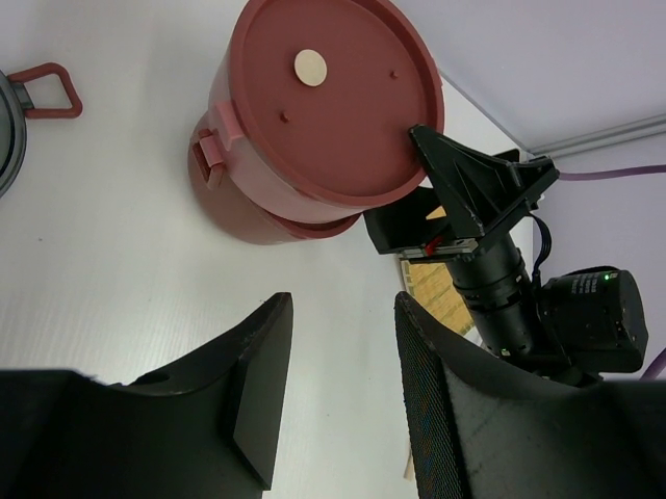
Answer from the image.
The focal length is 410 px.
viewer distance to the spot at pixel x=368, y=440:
480 mm
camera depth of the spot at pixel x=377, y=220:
333 mm
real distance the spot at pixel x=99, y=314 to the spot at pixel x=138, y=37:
231 mm
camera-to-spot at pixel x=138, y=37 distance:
339 mm
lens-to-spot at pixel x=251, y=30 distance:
218 mm
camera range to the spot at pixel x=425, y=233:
327 mm
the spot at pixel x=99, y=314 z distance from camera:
302 mm
